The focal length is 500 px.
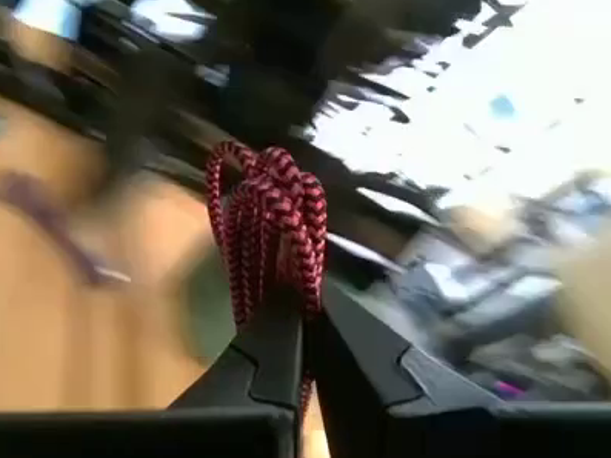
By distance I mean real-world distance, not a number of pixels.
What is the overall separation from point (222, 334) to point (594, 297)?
353mm

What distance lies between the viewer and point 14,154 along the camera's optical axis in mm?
524

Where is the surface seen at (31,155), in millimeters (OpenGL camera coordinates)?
(-315, 84, -542)

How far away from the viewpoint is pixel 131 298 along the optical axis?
1.785 ft

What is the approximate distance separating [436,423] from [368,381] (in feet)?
0.057

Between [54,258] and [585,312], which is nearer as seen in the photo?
[585,312]

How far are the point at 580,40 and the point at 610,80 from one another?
0.349 m

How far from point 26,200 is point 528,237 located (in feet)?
11.188

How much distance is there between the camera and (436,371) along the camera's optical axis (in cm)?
6.9

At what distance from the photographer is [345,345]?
0.076 m

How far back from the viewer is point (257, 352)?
0.072 m

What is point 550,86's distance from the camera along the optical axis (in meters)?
3.364

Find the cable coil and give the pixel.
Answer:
[291, 219]

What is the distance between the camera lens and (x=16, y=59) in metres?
0.580

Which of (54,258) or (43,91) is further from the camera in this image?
(43,91)

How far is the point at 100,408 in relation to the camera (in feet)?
1.462

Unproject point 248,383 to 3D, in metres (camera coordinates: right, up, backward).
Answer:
(-0.007, -0.020, -0.063)

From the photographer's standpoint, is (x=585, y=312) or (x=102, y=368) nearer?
(x=585, y=312)
